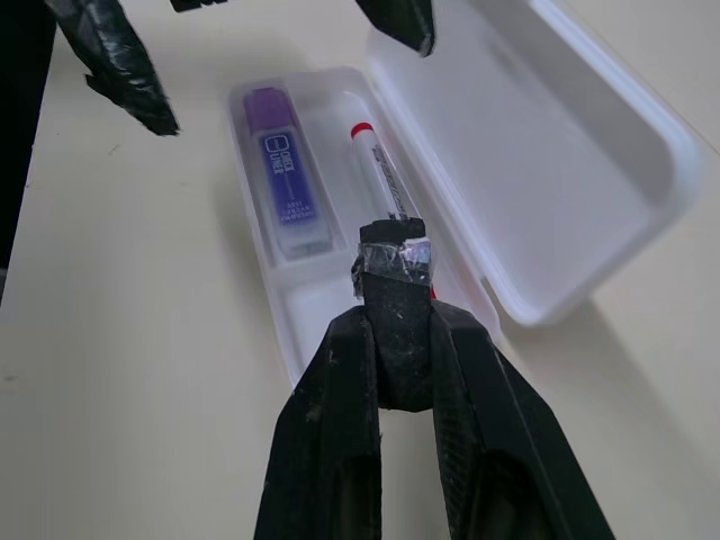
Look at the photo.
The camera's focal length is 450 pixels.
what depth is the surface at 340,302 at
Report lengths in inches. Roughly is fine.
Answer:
8 in
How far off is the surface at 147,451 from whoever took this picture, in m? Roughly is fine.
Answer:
0.17 m
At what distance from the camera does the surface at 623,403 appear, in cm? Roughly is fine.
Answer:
18 cm
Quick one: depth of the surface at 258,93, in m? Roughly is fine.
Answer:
0.26 m
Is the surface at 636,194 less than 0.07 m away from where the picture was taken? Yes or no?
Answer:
no
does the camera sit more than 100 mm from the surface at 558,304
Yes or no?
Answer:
yes
